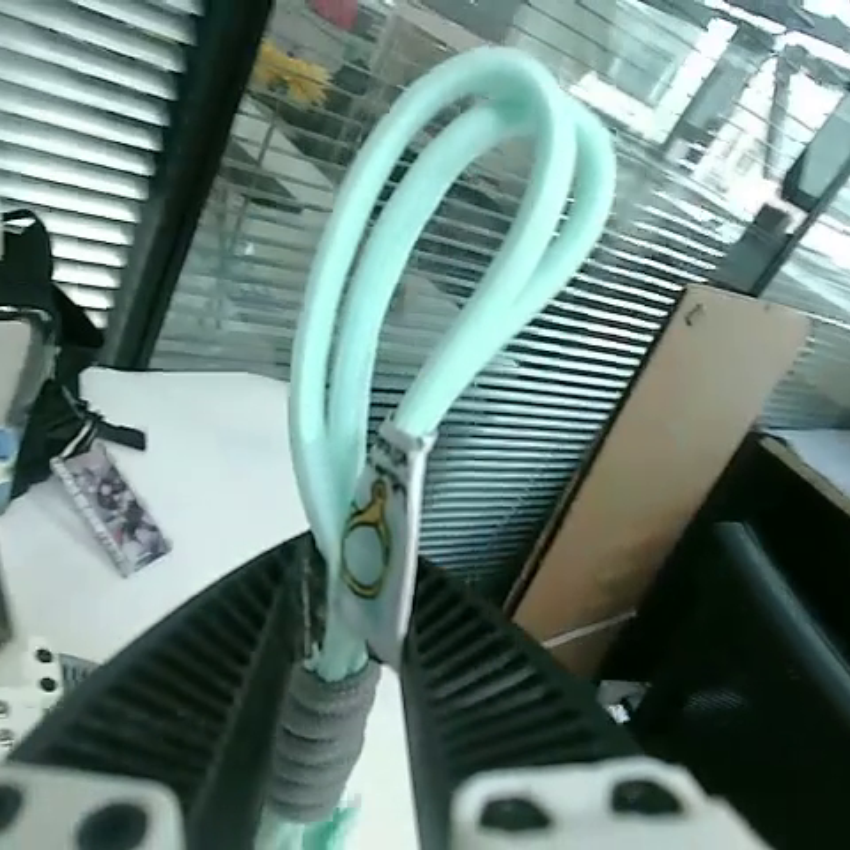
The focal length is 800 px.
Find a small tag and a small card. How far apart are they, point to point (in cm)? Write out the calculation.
Small tag: pixel (383, 526), depth ≈ 11.5 cm
Small card: pixel (126, 530), depth ≈ 57.1 cm
Difference in the image plane ≈ 19.0 cm
Depth difference = 57.1 − 11.5 = 45.6 cm
Distance = √(difference in the image plane² + depth difference²) = √(19.0² + 45.6²) = 49.4 cm
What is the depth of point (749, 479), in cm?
142.8
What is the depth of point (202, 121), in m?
0.656
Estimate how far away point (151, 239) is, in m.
0.702
